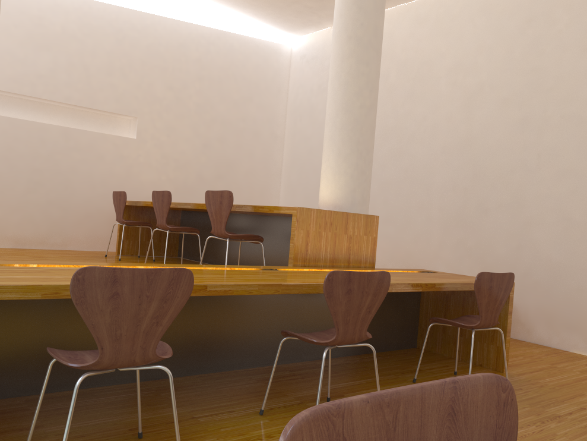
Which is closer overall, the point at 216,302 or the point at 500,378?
the point at 500,378

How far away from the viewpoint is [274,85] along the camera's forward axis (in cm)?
765

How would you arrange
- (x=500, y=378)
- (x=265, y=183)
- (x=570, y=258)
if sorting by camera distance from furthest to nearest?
1. (x=265, y=183)
2. (x=570, y=258)
3. (x=500, y=378)

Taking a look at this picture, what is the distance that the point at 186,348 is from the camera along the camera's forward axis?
9.35ft

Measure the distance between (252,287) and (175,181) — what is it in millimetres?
4796

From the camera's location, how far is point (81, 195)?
605 cm

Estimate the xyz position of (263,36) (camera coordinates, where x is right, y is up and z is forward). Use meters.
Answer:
(-0.44, 2.66, 7.63)

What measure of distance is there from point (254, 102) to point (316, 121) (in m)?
0.95

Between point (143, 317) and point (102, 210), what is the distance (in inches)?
194

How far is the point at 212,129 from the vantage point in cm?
705

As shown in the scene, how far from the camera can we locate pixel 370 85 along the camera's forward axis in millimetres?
4300

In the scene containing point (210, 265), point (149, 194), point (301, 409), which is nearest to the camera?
point (301, 409)

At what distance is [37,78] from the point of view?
5.72m

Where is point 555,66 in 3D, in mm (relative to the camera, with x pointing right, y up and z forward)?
(2327, 1369, 4674)

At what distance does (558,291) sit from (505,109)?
1768mm

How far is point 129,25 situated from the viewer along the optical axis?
6315 mm

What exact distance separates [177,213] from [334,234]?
10.4 ft

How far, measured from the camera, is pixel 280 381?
2.90m

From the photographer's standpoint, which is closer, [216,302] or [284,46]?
[216,302]

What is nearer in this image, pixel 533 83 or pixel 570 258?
pixel 570 258

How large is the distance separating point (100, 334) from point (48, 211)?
4793 mm

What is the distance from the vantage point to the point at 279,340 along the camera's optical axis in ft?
10.6

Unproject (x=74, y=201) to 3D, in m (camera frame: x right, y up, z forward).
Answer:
(-2.50, 0.22, 6.01)
